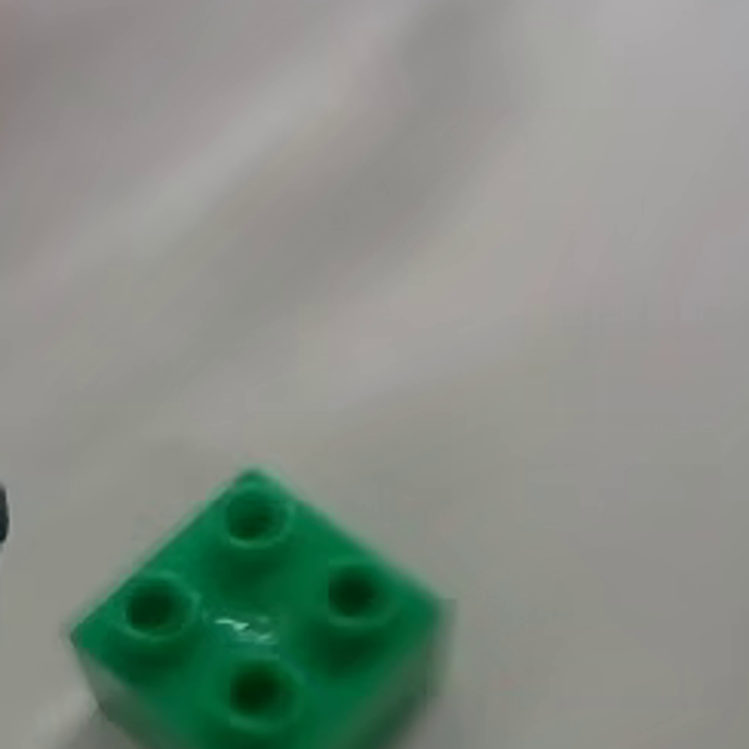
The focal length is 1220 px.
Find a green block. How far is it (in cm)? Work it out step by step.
Position in the image: (259, 652)
Edges: (154, 552), (375, 747)
Apparent span = sqrt((375 - 154)^2 + (747 - 552)^2) = 295 px
Real span: about 3.6 cm
Distance = focal length * real span / apparent span = 1220 * 3.6 / 295 = 14.9 cm
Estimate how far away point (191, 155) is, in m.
0.218
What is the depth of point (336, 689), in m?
0.137
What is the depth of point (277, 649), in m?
0.140
